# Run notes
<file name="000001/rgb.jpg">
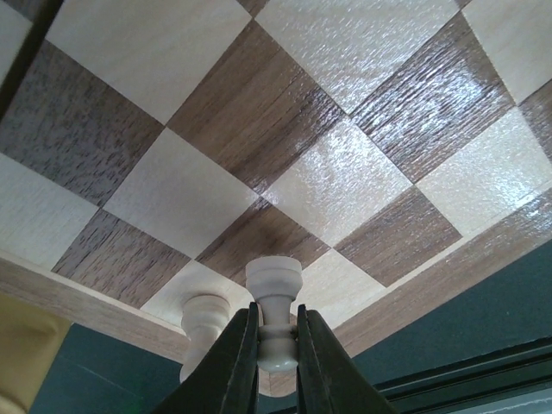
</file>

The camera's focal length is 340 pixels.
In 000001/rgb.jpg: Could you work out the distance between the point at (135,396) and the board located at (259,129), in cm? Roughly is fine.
19 cm

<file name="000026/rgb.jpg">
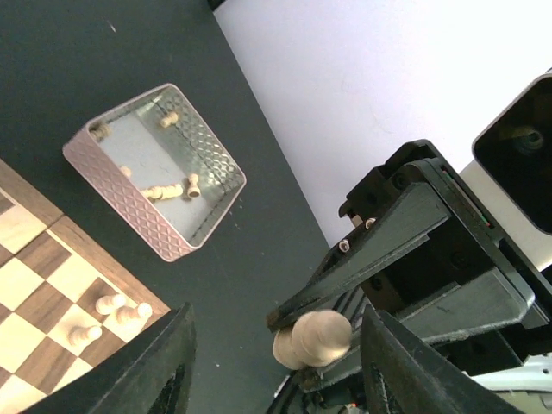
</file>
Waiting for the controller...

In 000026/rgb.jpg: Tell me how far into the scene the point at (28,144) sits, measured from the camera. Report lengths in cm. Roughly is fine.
32 cm

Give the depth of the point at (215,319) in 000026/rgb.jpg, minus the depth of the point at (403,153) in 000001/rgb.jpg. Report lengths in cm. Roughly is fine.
33 cm

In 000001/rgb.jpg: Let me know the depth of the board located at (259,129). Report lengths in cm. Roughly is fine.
8 cm

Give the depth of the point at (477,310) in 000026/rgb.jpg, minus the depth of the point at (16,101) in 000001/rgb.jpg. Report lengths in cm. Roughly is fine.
4 cm

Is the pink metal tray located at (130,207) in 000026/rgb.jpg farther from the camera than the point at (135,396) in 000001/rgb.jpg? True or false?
True

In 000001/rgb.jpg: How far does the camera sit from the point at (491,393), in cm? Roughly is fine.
23 cm

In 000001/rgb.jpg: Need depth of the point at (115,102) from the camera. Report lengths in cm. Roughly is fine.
7 cm

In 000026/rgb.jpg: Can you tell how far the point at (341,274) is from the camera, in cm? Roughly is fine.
12 cm

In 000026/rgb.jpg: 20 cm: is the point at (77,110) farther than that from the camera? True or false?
True

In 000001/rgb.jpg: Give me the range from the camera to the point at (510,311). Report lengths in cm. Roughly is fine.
17 cm

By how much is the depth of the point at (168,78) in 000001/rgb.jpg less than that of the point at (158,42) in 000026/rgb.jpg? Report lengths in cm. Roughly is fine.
47 cm

